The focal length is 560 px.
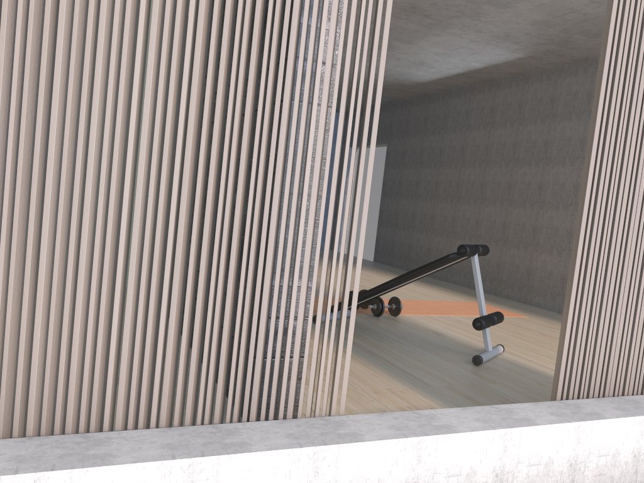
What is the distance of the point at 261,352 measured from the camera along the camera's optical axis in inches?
63.6

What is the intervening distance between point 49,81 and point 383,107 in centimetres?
889

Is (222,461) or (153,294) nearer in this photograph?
(222,461)

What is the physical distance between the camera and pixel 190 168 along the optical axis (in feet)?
4.88

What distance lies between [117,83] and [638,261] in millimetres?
2066

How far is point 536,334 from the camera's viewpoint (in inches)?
187

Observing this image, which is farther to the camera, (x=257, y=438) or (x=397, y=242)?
(x=397, y=242)

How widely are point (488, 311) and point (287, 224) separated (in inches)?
160

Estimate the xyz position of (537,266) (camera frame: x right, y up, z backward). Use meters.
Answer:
(2.49, -0.29, -6.44)

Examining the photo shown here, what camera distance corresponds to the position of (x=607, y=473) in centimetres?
201

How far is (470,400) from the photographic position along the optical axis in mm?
2832

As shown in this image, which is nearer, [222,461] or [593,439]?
[222,461]

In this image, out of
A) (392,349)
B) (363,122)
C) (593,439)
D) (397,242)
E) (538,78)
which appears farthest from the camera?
(397,242)

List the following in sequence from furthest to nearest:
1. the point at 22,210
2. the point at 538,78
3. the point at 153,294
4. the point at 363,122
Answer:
the point at 538,78, the point at 363,122, the point at 153,294, the point at 22,210

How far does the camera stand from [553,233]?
6271 mm

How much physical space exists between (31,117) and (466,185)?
22.7 feet

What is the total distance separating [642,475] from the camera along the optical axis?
2.10 meters

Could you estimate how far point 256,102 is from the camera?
2.41m

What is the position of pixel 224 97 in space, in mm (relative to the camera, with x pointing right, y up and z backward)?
(-265, 392, -1521)

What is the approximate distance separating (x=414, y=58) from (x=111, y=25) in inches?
229

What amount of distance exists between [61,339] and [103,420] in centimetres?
25

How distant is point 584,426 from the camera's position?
6.34 feet

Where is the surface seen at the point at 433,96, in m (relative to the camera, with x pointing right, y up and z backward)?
(1.70, 2.22, -8.53)
